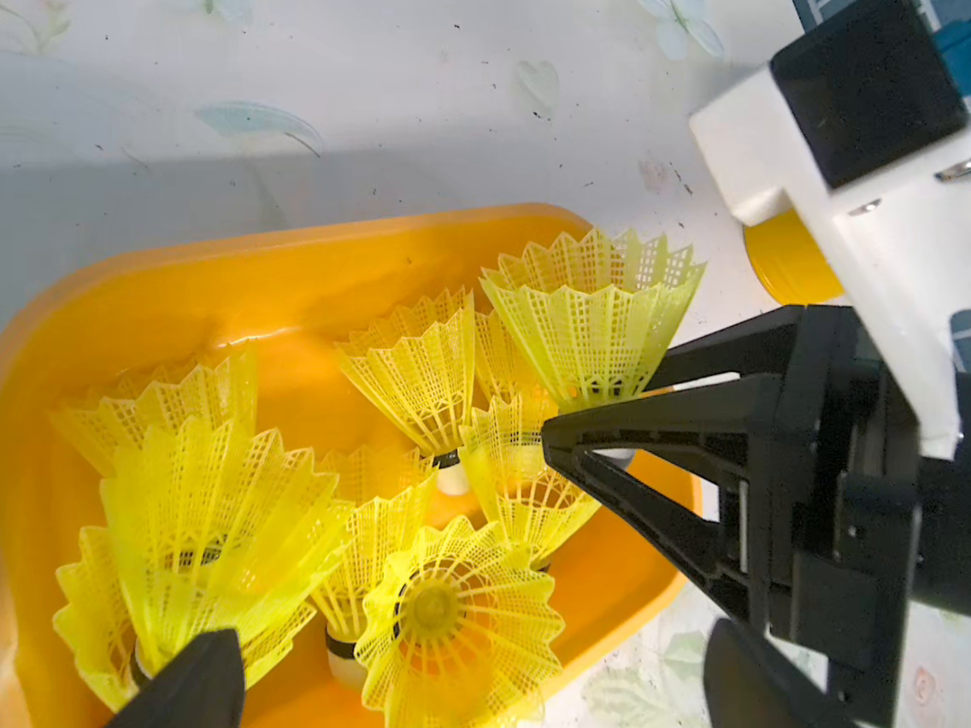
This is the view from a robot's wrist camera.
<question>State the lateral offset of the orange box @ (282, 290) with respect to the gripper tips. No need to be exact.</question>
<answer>left: 71 millimetres</answer>
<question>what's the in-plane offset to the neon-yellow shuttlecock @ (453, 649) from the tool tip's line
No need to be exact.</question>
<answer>left: 6 millimetres, down: 104 millimetres</answer>
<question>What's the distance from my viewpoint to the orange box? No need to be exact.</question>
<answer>roughly 215 millimetres</answer>
